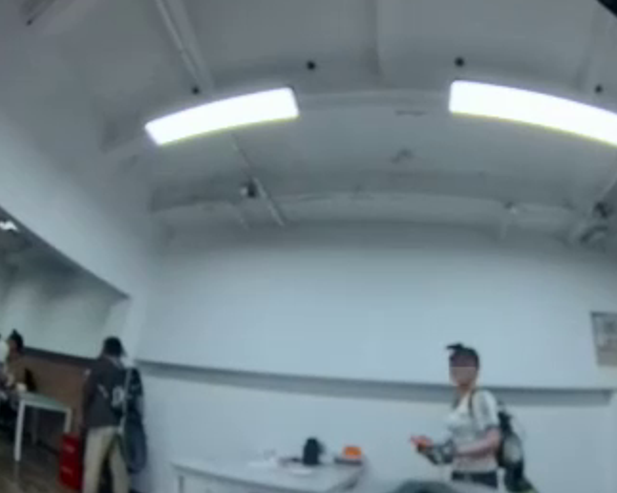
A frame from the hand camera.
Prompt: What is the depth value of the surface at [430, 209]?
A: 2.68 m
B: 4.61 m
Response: A: 2.68 m

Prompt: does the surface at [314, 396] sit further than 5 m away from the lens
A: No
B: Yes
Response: A: No

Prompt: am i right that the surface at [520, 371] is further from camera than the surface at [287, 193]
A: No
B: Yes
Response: A: No

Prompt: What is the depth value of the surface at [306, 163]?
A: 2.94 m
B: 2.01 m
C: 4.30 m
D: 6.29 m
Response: A: 2.94 m

